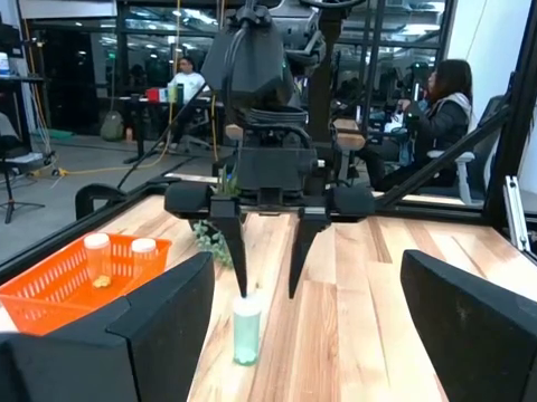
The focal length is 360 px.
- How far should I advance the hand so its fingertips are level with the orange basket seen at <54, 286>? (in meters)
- Approximately 0.238 meters
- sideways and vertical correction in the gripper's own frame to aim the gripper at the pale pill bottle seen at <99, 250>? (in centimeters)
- Left: 22.2 centimeters / down: 13.9 centimeters
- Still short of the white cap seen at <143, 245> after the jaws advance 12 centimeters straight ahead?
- Yes
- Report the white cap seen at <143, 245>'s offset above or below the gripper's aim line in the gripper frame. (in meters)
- Down: 0.132 meters
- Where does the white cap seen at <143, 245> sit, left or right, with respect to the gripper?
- Left
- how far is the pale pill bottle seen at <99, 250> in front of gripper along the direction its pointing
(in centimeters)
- Approximately 28.0 centimeters
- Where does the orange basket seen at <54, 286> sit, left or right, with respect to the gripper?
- Left
